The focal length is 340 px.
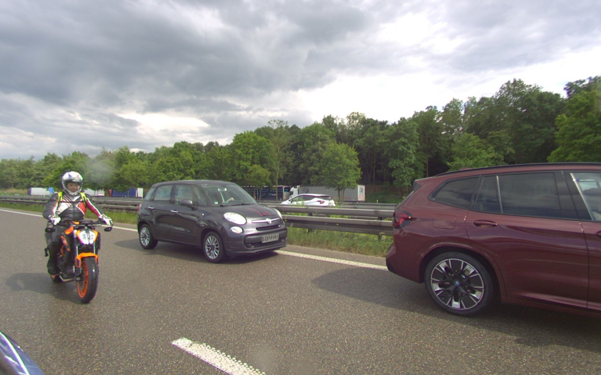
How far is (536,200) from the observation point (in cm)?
377

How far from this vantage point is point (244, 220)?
6.58 metres

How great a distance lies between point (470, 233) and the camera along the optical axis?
12.2ft

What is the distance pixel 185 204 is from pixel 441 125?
78.0 m

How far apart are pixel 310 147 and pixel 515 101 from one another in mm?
37583

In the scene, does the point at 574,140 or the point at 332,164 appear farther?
the point at 332,164

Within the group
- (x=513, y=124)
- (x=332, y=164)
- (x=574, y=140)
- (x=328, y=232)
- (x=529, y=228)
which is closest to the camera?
(x=529, y=228)

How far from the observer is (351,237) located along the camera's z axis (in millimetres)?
8134

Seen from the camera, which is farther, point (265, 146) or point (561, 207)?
point (265, 146)

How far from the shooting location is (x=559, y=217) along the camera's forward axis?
3360mm

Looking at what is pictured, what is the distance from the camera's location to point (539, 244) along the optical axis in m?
3.43

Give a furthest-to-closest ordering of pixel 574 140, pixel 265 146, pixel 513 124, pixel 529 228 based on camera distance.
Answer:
pixel 513 124, pixel 265 146, pixel 574 140, pixel 529 228

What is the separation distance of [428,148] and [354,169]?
31.8 m

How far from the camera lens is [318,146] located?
72.6 meters

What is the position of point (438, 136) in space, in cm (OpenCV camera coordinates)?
(2978, -1073, 7504)

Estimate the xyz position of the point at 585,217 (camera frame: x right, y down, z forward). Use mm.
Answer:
(2646, 268, 3309)

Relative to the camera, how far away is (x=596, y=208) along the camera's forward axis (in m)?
3.30

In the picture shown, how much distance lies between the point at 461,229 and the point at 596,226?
3.61 ft

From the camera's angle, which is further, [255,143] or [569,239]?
[255,143]

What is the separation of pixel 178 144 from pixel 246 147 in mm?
21249

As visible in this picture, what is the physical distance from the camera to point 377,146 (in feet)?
243

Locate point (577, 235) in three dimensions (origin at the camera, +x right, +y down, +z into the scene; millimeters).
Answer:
(2530, 428, 3251)

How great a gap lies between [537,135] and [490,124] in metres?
18.8
